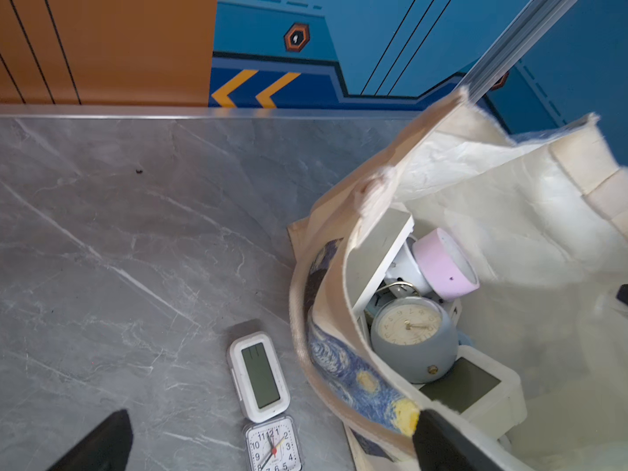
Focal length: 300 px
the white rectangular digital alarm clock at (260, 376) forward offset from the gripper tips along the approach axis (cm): 18.8
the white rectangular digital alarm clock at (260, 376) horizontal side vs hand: left
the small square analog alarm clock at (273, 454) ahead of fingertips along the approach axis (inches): 5.3
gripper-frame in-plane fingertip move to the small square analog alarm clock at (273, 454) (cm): 0.3 left / 23.4 down
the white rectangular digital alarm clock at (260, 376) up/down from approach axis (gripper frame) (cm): 18.2 down
